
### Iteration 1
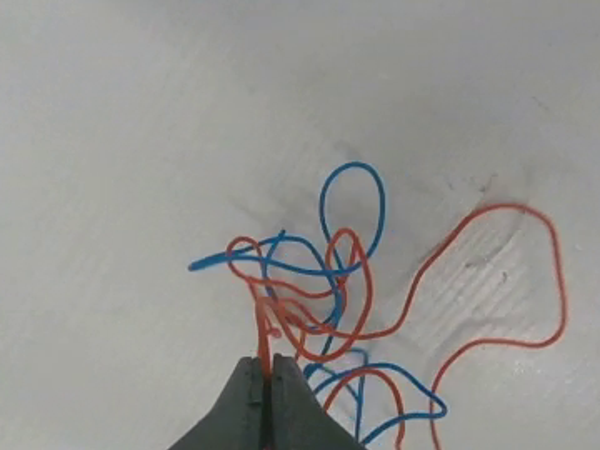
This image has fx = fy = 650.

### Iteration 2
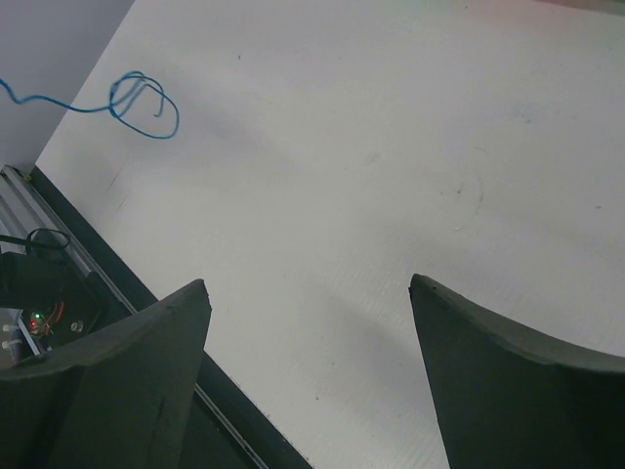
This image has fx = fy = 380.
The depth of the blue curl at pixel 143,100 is 50.6 cm.
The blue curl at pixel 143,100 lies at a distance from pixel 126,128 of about 4.4 cm.
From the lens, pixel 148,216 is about 43.7 cm away.
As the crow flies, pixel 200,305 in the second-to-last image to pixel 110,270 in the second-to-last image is 4.2 cm.
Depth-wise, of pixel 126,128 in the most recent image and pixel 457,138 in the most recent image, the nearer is pixel 457,138 in the most recent image.
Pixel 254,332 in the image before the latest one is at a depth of 27.2 cm.
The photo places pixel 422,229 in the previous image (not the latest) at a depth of 26.0 cm.
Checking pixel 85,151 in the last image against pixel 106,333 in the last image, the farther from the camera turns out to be pixel 85,151 in the last image.
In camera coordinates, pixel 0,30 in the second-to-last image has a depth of 27.8 cm.
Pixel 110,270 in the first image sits 27.8 cm from the camera.
